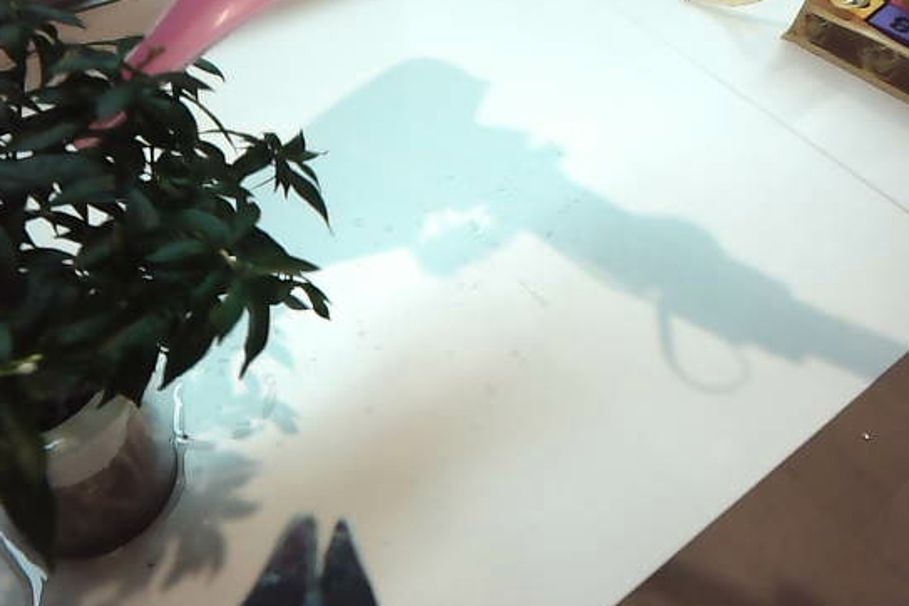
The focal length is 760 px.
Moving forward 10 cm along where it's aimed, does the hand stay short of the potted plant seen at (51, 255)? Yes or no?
yes

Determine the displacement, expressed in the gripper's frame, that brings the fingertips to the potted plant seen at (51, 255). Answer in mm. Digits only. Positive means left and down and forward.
+96, +35, +134

